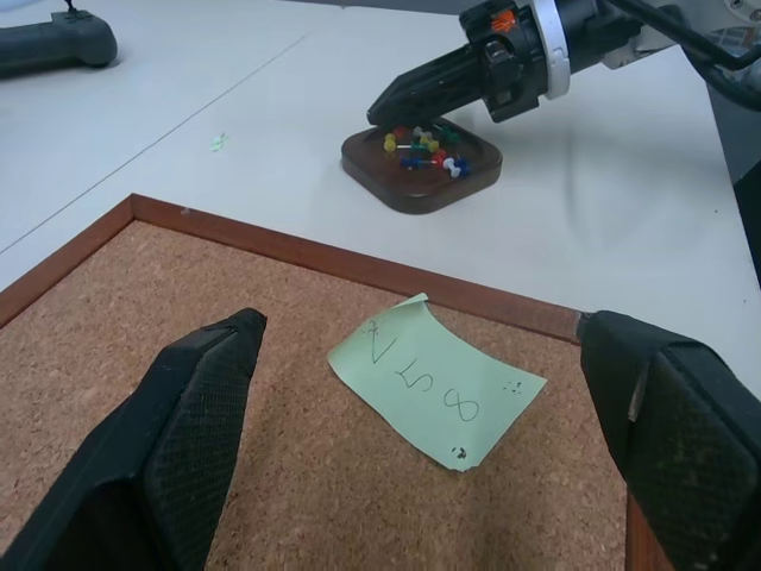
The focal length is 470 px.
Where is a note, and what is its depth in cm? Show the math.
Position in the image: (445, 395)
Edges: (366, 322), (504, 432)
Apparent span = √((504 - 366)² + (432 - 322)²) = 176 px
Physical span ≈ 7.0 cm
Depth = focal length × physical span / apparent span = 470 × 7.0 / 176 = 18.7 cm
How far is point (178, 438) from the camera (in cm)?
6.4
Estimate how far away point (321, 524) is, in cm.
14.6
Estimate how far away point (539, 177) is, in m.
0.308
